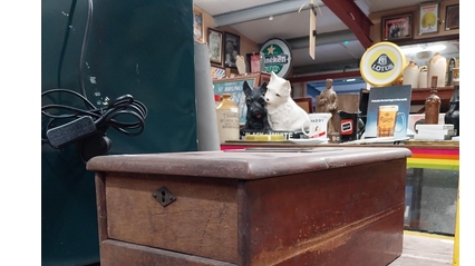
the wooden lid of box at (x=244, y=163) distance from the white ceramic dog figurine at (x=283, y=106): 5 ft
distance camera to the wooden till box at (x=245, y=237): 3 ft
